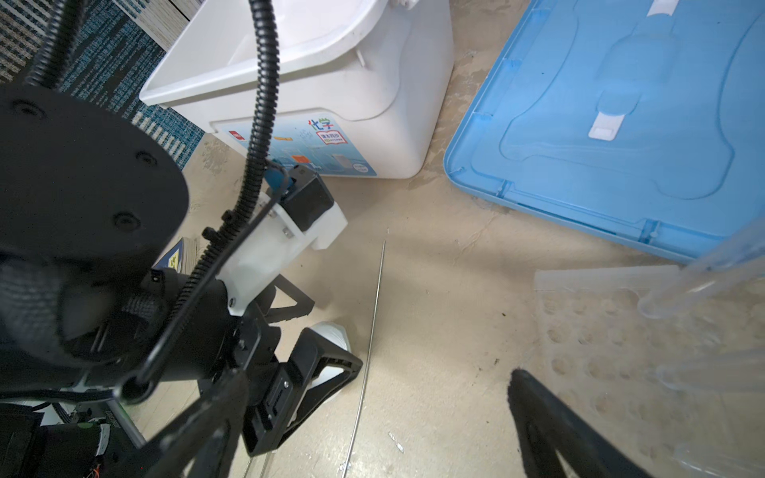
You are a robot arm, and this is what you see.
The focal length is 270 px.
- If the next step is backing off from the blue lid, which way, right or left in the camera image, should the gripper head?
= left
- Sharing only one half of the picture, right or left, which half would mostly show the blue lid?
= right
